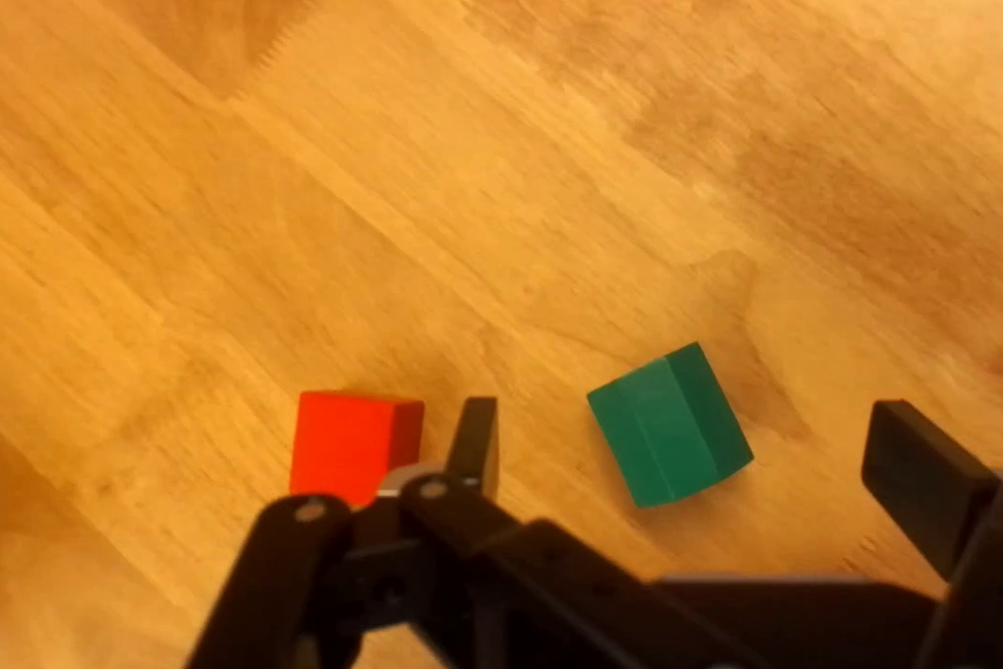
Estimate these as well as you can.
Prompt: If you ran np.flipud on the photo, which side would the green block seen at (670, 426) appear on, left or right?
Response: right

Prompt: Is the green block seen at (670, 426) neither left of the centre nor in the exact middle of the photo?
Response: yes

